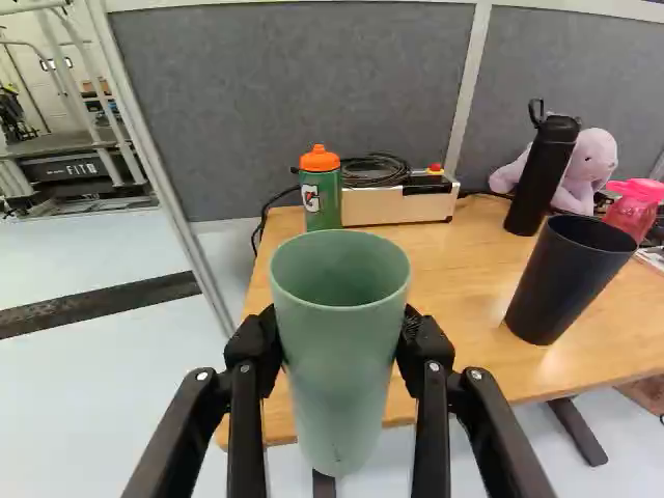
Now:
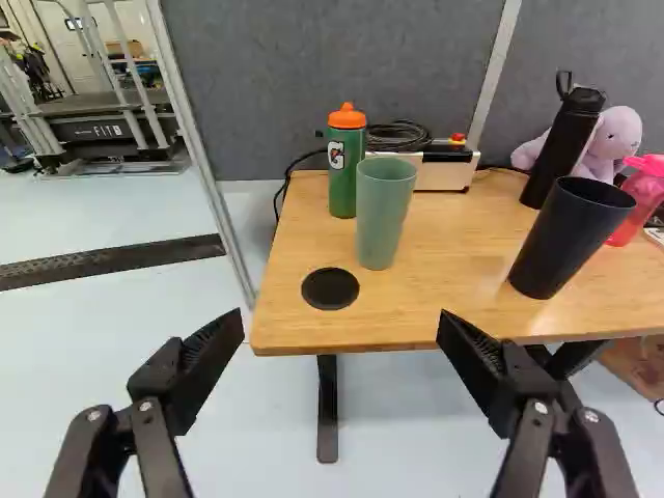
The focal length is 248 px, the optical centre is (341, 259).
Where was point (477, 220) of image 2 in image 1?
[464, 253]
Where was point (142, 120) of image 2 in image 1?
[118, 157]
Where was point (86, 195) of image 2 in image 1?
[58, 236]
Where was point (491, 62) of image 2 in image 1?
[461, 93]
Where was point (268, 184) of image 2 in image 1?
[244, 221]
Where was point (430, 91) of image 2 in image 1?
[403, 123]
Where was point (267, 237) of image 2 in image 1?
[246, 272]
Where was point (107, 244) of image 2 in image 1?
[78, 288]
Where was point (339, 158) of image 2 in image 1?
[314, 200]
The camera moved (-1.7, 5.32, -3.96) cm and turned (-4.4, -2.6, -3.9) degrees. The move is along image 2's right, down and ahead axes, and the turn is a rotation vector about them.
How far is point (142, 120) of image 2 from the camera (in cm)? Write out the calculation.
Match in image 1: (118, 157)
Lens distortion: small
Without the rotation = (118, 157) rotated by (4.4, 2.6, 3.9) degrees = (138, 124)
Shift in x = 138 - 142 = -4 px, too small to triangulate
Depth by eye ≈ 222.3 cm
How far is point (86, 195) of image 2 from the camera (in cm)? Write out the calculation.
Match in image 1: (58, 236)
Lens distortion: too large to triangulate
Depth by eye ≈ 216.1 cm
